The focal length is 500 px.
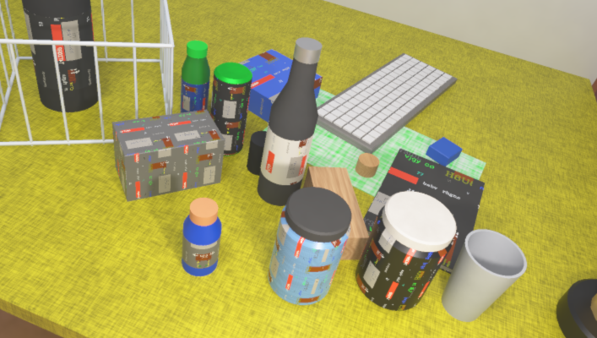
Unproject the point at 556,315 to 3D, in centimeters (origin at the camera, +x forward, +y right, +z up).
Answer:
(62.3, 31.8, -18.0)

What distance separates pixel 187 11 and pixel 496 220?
0.77 metres

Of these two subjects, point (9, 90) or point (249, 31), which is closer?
point (9, 90)

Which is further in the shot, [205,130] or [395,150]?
[395,150]

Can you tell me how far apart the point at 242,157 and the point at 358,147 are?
0.19 m

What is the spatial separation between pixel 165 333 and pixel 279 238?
0.501 feet

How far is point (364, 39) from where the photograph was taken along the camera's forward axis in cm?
113.7

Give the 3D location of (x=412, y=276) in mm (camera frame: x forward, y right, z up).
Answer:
(540, 123, -116)

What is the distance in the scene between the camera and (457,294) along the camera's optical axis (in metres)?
0.58

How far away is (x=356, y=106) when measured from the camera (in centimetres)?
87.8

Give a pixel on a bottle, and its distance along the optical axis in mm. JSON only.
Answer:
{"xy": [201, 237], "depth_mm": 532}

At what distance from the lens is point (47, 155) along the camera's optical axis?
67.6cm

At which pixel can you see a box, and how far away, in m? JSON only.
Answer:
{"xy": [167, 154], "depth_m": 0.618}

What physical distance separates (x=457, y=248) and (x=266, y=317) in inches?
11.03

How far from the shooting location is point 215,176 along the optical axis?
68.4 cm

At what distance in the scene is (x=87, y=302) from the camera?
0.52 metres

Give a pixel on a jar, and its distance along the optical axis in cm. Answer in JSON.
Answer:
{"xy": [404, 250], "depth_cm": 52.2}

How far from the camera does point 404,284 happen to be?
1.803ft

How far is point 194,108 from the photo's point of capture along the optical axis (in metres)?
0.76
